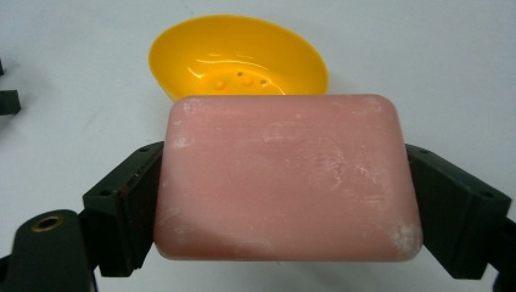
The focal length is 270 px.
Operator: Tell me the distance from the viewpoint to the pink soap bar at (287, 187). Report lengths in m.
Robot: 0.071 metres
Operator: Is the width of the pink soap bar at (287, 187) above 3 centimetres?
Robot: yes
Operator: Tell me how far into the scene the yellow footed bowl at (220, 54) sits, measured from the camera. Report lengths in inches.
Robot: 7.9 inches
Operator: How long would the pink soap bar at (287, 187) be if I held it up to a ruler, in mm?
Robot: 70 millimetres
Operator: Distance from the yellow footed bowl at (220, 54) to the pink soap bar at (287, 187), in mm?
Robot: 156 millimetres
